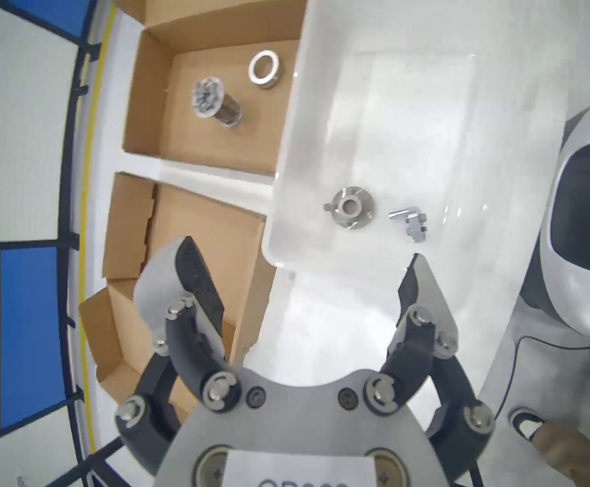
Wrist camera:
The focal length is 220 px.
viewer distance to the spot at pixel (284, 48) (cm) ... 32
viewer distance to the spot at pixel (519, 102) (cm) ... 21
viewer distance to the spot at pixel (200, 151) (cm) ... 40
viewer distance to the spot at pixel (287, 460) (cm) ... 5
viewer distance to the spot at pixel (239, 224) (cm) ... 35
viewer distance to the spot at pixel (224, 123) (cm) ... 36
